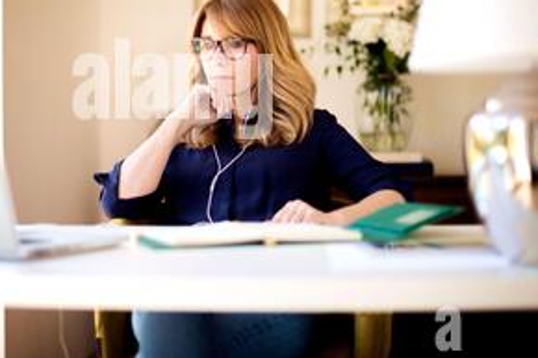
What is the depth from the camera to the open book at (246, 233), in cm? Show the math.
Edge pixels: (130, 238), (350, 229)
Real size across the line of sight ≈ 30.4 cm
Size in pixels = √((350 − 130)² + (238 − 229)²) = 220 px
Focal length ≈ 900 px
Distance from the camera = focal length × real size ÷ size in pixels = 900 × 30.4 ÷ 220 = 124.4 cm
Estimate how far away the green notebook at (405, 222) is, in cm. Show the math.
Edge pixels: (348, 227), (462, 208)
Real size across the line of sight ≈ 15.3 cm
Size in pixels = √((462 − 348)² + (227 − 208)²) = 116 px
Distance from the camera = focal length × real size ÷ size in pixels = 900 × 15.3 ÷ 116 = 118.7 cm
